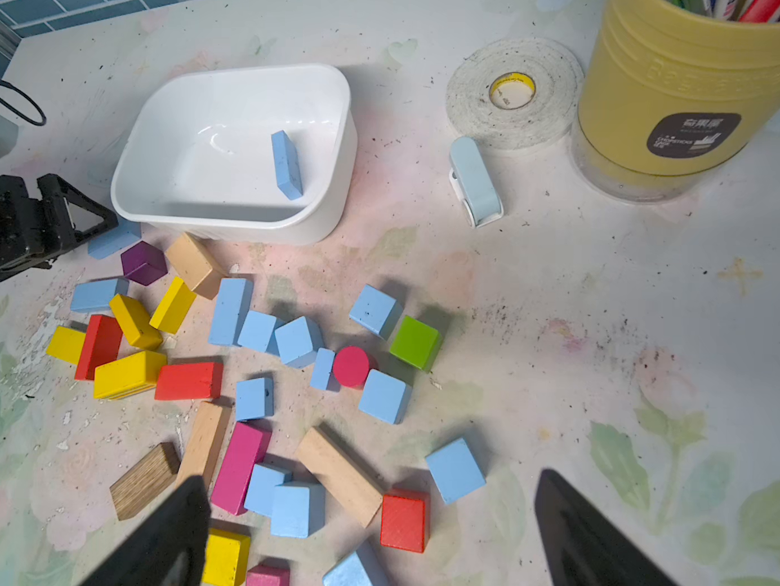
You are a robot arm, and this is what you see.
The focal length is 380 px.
<question>I'm teleoperating. How do I nudge the gripper in its own frame to get to the yellow cup at pixel <689, 80>?
A) right: 171 mm / up: 82 mm / forward: 160 mm
B) left: 171 mm / up: 82 mm / forward: 160 mm
C) left: 171 mm / down: 82 mm / forward: 160 mm
D) right: 171 mm / down: 82 mm / forward: 160 mm</question>
<answer>A</answer>
<question>The blue block at pixel <453, 466>: nearer than 99 mm to the end effector's fingertips?
A) No
B) Yes</question>
<answer>A</answer>
